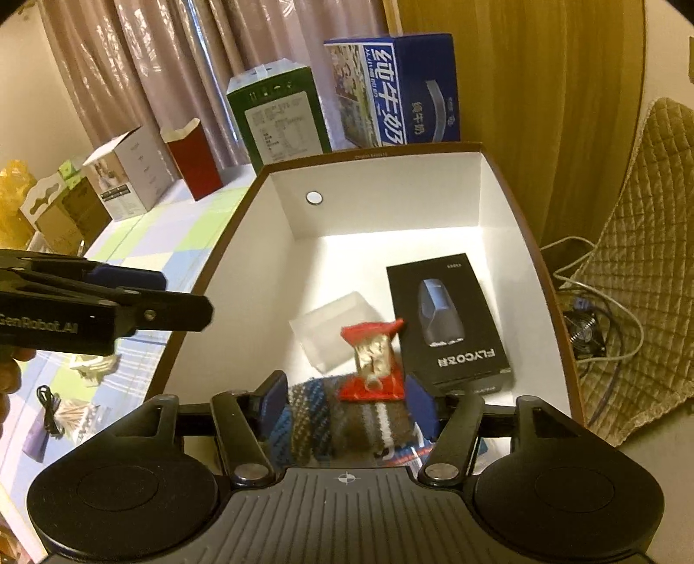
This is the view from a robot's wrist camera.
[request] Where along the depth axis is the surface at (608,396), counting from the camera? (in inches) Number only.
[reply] 18.5
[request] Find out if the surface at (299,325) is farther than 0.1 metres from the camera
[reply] Yes.
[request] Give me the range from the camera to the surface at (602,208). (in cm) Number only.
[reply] 57.0
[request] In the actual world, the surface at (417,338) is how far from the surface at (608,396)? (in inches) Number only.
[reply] 21.4
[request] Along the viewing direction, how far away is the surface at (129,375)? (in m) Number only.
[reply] 0.343
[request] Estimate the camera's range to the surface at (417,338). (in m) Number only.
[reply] 0.246
